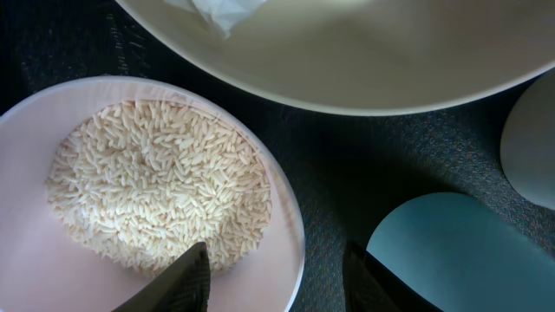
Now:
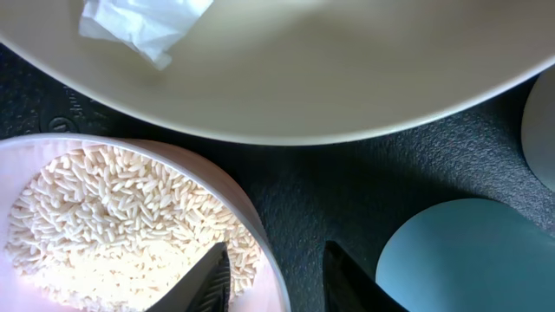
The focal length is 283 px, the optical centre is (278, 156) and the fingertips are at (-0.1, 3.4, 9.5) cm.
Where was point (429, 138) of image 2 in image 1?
[427, 136]
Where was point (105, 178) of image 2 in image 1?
[149, 131]
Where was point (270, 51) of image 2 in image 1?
[309, 41]
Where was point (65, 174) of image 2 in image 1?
[114, 122]
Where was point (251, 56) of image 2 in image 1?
[293, 43]
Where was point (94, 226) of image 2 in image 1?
[131, 172]
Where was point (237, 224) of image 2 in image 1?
[254, 189]
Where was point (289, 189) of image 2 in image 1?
[302, 165]
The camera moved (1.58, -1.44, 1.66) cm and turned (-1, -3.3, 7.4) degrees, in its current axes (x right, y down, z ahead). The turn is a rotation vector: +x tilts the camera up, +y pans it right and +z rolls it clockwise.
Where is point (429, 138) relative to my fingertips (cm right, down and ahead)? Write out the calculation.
Same point in image 1: (427, 136)
Lens distortion: small
Without the rotation = (427, 136) rotated by (1, 3.3, -7.4) degrees = (444, 110)
Parallax in y = 110 − 138 = -28 px
Pixels from centre = 110 − 156 = -46 px
Depth = (focal length × move down − pixels from centre × move ahead) ÷ parallax = (283 × (-1.44) − (-46) × 1.66) ÷ (-28) = (-407.52 − (-76.36)) ÷ (-28) = -331.16 ÷ (-28) = 11.8 cm
Right of the camera = (x − centre x) × depth ÷ focal length = (429 − 278) × 11.8 ÷ 283 = 6.3 cm
Down from the camera = (y − centre y) × depth ÷ focal length = (138 − 156) × 11.8 ÷ 283 = -0.8 cm
From the fingertips = (right, down, depth) − fingertips = (6.3, -0.8, 11.8) − (-0.1, 3.4, 9.5) = (6.4, -4.2, 2.3) cm
Between the fingers? no
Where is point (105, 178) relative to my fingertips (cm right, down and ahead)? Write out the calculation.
Same point in image 1: (149, 131)
Lens distortion: small
Without the rotation = (149, 131) rotated by (1, 3.3, -7.4) degrees = (166, 142)
Parallax in x = 166 − 105 = 61 px
Pixels from centre = 166 − 278 = -112 px
Depth = (focal length × move right − pixels from centre × move ahead) ÷ parallax = (283 × 1.58 − (-112) × 1.66) ÷ 61 = (447.14 − (-185.92)) ÷ 61 = 633.06 ÷ 61 = 10.4 cm
Right of the camera = (x − centre x) × depth ÷ focal length = (105 − 278) × 10.4 ÷ 283 = -6.4 cm
Down from the camera = (y − centre y) × depth ÷ focal length = (178 − 156) × 10.4 ÷ 283 = 0.8 cm
From the fingertips = (right, down, depth) − fingertips = (-6.4, 0.8, 10.4) − (-0.1, 3.4, 9.5) = (-6.3, -2.6, 0.9) cm
Between the fingers? no
